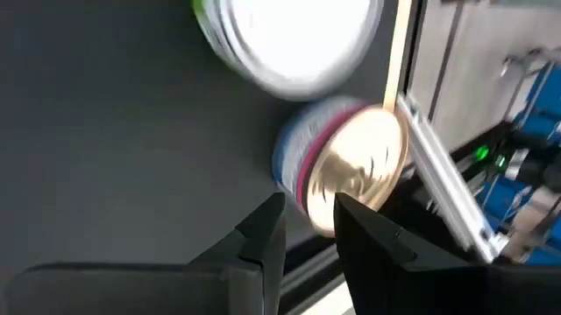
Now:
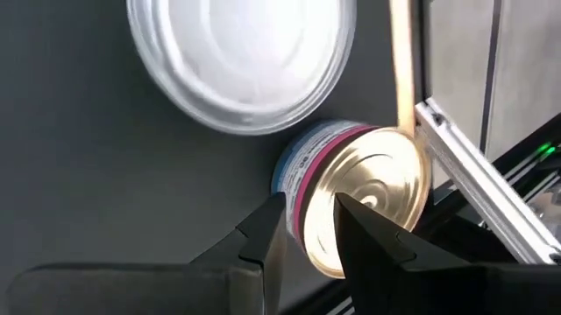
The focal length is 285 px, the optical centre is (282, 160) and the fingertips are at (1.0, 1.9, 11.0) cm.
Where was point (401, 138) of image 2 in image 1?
[392, 119]
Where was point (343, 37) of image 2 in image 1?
[369, 25]
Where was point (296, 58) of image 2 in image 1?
[335, 38]
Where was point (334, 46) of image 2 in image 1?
[362, 30]
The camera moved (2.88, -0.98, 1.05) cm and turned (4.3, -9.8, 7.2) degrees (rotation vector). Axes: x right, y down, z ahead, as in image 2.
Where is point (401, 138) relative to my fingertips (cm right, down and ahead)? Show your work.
Match in image 1: (392, 119)
Lens distortion: small
Corrected for the turn = (392, 119) rotated by (-4.3, 9.8, -7.2) degrees = (446, 120)
Parallax in x = 446 − 401 = 45 px
Pixels from centre = 446 − 282 = 164 px
Depth = (focal length × move right − pixels from centre × move ahead) / parallax = (285 × 2.88 − 164 × 1.05) / 45 = (820.8 − 172.2) / 45 = 648.6 / 45 = 14.4 cm
Right of the camera = (x − centre x) × depth / focal length = (401 − 282) × 14.4 / 285 = 6.0 cm
Down from the camera = (y − centre y) × depth / focal length = (138 − 160) × 14.4 / 285 = -1.1 cm
Offset = (right, down, depth) − fingertips = (6.0, -1.1, 14.4) − (1.0, 1.9, 11.0) = (5.0, -3.0, 3.4) cm
If I closed now, would that point be between the fingertips? no
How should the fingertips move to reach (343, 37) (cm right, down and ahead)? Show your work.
Match in image 1: (369, 25)
Lens distortion: small
Corrected for the turn = (369, 25) rotated by (-4.3, 9.8, -7.2) degrees = (404, 30)
Parallax in x = 404 − 343 = 61 px
Pixels from centre = 404 − 282 = 122 px
Depth = (focal length × move right − pixels from centre × move ahead) / parallax = (285 × 2.88 − 122 × 1.05) / 61 = (820.8 − 128.1) / 61 = 692.7 / 61 = 11.4 cm
Right of the camera = (x − centre x) × depth / focal length = (343 − 282) × 11.4 / 285 = 2.4 cm
Down from the camera = (y − centre y) × depth / focal length = (37 − 160) × 11.4 / 285 = -4.9 cm
Offset = (right, down, depth) − fingertips = (2.4, -4.9, 11.4) − (1.0, 1.9, 11.0) = (1.4, -6.8, 0.4) cm
If I closed now, would that point be between the fingertips? no
